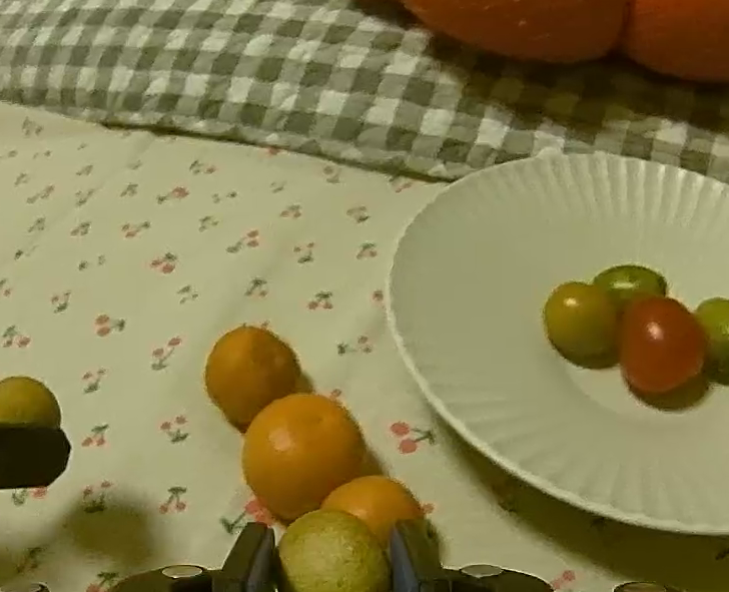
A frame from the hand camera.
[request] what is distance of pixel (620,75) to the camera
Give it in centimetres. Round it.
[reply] approximately 40 cm
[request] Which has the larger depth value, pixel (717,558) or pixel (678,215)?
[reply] pixel (678,215)
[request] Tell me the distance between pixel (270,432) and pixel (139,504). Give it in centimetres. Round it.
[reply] approximately 6 cm
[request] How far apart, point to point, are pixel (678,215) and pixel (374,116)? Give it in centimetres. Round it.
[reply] approximately 17 cm
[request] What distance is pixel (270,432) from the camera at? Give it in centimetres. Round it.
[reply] approximately 24 cm
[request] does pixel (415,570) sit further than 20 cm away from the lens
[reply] no
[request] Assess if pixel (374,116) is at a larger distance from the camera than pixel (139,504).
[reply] yes
